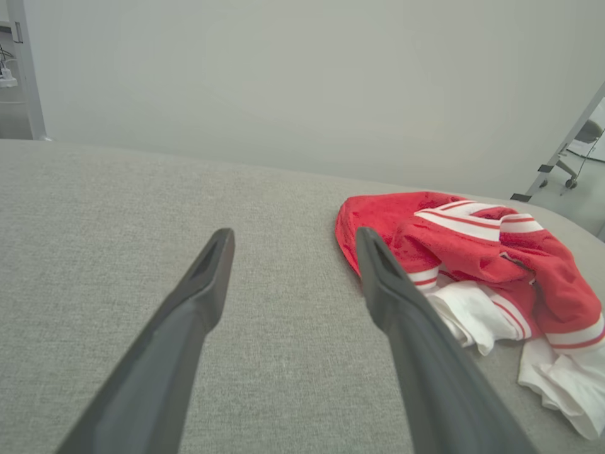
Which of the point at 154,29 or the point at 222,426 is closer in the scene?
the point at 222,426

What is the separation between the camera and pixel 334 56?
581mm

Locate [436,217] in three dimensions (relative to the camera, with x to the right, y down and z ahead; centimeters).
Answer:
(11.9, -0.9, 28.3)

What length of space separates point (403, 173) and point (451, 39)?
0.963 feet

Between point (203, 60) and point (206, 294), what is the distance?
0.59m

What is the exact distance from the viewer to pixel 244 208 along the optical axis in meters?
0.33

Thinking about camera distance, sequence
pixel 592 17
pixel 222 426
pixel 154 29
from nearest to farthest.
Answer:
1. pixel 222 426
2. pixel 154 29
3. pixel 592 17

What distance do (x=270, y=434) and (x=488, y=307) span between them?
19.8 cm

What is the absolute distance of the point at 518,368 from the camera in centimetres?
25.7

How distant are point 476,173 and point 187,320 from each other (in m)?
0.88

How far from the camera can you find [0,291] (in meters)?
0.19

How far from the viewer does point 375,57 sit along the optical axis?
0.59 meters

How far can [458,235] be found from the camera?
26.8cm

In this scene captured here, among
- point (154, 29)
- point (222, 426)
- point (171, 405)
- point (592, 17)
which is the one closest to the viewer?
point (171, 405)

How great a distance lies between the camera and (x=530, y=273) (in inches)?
10.95

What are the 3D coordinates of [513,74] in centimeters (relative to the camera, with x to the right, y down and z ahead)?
(44.6, -32.3, 65.5)

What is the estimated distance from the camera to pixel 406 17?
557 mm

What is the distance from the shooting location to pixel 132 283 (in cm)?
22.2

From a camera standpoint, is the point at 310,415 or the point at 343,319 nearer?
the point at 310,415

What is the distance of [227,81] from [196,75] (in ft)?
0.19

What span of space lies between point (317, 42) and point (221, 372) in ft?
1.89

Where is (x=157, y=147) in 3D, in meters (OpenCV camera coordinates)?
(-0.310, -0.170, 0.635)

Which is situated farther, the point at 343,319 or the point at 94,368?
the point at 343,319
